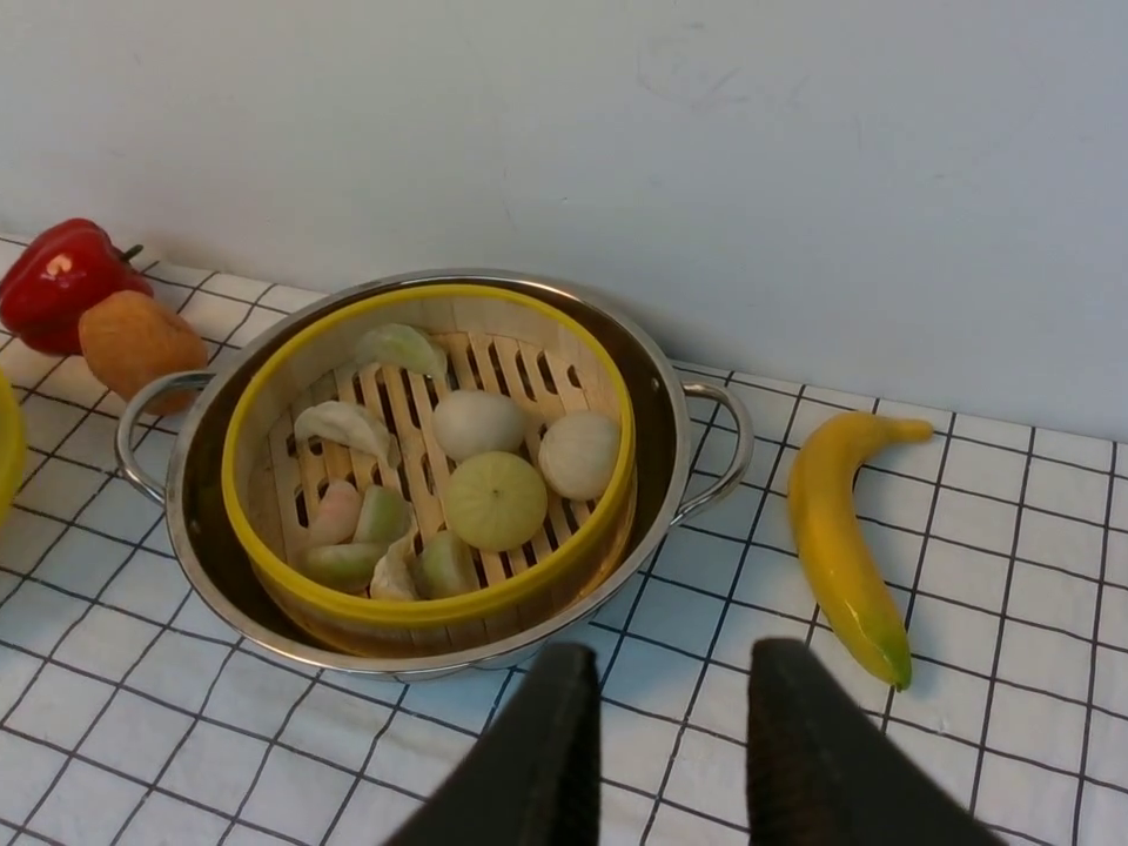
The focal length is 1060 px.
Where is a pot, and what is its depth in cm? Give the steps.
Location: (209, 554)
Edges: (207, 604), (638, 328)
Apparent size = √((638 − 207)² + (604 − 328)²) = 512 px
Physical size ≈ 27.7 cm
Depth = focal length × physical size / apparent size = 1060 × 27.7 / 512 = 57.3 cm
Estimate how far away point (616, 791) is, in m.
0.525
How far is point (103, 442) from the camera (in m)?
0.679
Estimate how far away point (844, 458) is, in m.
0.619
